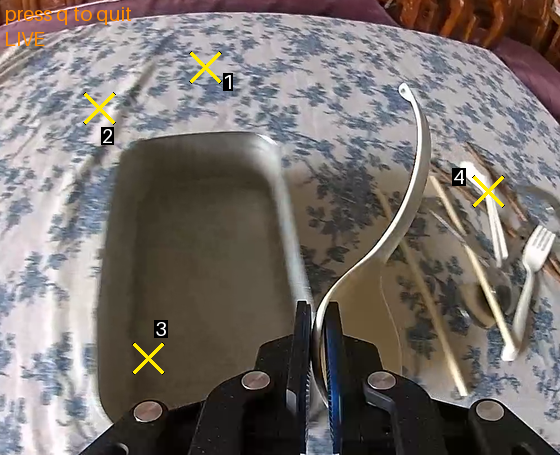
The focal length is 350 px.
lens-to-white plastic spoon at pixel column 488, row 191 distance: 31.0 centimetres
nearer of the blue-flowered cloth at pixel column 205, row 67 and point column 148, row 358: point column 148, row 358
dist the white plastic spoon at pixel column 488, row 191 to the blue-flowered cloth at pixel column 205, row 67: 38.0 centimetres
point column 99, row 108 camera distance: 36.1 centimetres
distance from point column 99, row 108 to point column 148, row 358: 30.3 centimetres
